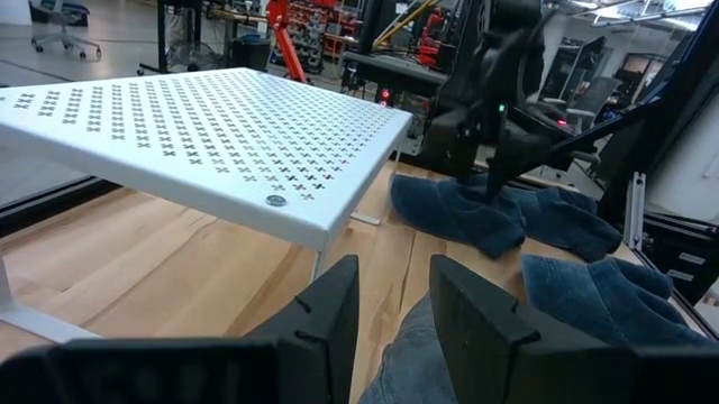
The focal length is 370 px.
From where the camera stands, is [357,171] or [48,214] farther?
[48,214]

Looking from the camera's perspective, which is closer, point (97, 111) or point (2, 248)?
point (97, 111)

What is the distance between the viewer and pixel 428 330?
0.183 m

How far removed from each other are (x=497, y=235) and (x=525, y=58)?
0.681ft

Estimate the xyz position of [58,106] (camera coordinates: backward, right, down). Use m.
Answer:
(-0.210, -0.177, -0.058)

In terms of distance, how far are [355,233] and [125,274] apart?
22.2cm

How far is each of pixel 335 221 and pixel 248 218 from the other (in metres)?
0.041

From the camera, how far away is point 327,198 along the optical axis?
0.609 ft

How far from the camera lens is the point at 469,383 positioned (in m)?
0.077

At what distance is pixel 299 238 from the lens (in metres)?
0.170

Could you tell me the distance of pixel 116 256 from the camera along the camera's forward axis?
0.312m

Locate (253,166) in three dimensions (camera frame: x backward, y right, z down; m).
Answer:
(-0.200, -0.060, -0.022)

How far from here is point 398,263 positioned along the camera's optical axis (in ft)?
1.256

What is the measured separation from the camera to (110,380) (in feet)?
0.117

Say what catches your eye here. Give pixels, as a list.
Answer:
- dark blue hat (473, 213)

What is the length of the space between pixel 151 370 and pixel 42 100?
255mm

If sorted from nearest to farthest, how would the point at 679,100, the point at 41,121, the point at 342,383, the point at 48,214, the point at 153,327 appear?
the point at 342,383 < the point at 41,121 < the point at 153,327 < the point at 48,214 < the point at 679,100

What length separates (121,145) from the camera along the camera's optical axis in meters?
0.184
